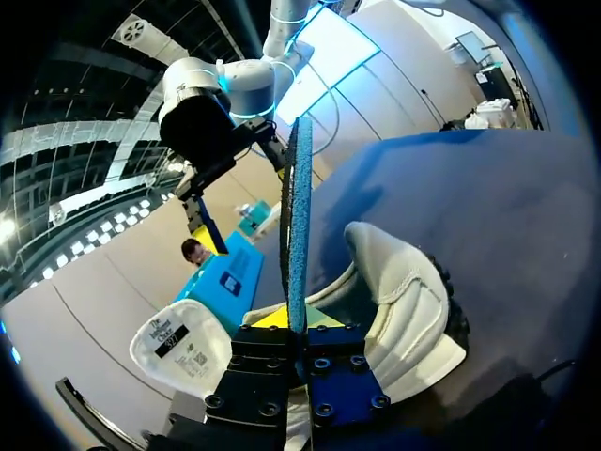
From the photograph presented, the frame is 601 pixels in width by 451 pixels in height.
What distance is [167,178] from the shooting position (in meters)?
5.11

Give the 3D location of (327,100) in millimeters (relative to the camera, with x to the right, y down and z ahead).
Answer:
(263, -1204, 1546)

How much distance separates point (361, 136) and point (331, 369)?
7.173 feet

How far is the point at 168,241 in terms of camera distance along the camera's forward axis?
2092mm

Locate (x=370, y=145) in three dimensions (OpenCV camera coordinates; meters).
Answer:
(0.317, -0.376, 0.784)

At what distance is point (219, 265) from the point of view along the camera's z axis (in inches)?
17.92

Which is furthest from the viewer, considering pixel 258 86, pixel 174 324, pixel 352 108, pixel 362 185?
pixel 352 108

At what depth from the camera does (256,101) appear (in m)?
0.30

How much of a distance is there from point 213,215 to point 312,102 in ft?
6.39

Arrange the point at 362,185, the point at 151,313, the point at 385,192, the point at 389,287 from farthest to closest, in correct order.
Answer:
the point at 151,313 → the point at 362,185 → the point at 385,192 → the point at 389,287

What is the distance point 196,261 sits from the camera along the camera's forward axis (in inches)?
59.99

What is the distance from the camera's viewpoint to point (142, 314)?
4.265ft

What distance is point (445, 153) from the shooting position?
0.948 ft

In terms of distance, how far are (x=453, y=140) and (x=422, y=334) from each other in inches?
16.35

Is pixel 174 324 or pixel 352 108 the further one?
pixel 352 108

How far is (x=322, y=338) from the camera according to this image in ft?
0.25

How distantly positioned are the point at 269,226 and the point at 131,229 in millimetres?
1701

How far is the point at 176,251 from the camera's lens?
2110 millimetres

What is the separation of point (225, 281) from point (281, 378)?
0.41m

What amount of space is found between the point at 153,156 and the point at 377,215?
6.46 metres

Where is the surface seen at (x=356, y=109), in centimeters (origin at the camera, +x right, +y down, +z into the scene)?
(59.4, -124.6, 172.2)

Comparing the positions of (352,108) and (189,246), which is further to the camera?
(352,108)

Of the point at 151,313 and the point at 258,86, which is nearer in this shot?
the point at 258,86
